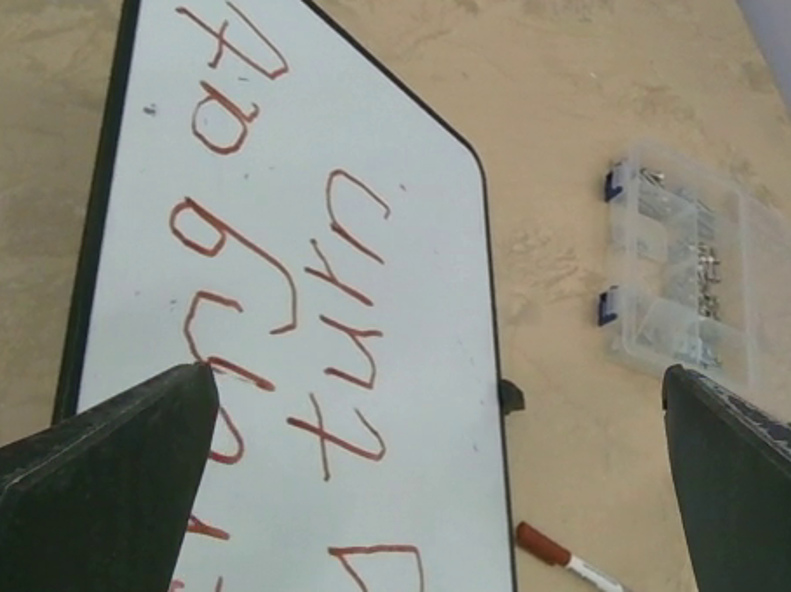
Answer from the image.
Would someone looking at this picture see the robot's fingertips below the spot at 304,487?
no
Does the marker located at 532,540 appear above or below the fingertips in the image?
below
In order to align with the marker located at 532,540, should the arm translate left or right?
right
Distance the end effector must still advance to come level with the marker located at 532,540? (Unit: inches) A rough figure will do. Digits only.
4
